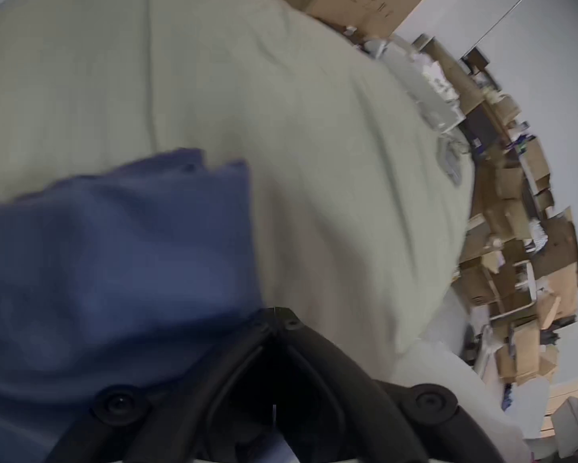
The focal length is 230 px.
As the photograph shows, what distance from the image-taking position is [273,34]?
0.23 m

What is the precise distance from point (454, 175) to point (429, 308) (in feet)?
0.97

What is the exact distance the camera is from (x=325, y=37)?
332mm

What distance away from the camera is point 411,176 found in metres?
0.25

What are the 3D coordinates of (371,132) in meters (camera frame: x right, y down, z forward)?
(0.095, -0.111, 0.233)

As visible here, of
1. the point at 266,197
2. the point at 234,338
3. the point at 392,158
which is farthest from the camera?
the point at 392,158

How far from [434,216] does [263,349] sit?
25.8 centimetres

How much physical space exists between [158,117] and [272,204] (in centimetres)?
8.8

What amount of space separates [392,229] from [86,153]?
22.6 cm

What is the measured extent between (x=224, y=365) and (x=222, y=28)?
30.2 centimetres

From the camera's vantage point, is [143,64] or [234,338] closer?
[234,338]

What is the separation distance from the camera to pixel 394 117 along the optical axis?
0.996 feet

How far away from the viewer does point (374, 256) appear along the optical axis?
0.17 metres

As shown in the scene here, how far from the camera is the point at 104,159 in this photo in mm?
85

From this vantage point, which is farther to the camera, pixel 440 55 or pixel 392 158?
pixel 440 55

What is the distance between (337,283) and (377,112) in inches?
9.91

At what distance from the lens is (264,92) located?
16.4 cm

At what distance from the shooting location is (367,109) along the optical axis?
25.8cm

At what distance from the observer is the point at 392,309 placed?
0.545 ft

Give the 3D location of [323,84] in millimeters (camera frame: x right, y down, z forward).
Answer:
(42, -169, 224)

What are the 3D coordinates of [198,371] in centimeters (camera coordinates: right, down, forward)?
(-2.9, 4.7, 6.2)

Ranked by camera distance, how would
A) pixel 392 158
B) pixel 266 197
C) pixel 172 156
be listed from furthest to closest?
pixel 392 158, pixel 266 197, pixel 172 156

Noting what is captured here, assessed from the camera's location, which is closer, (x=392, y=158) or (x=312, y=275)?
(x=312, y=275)
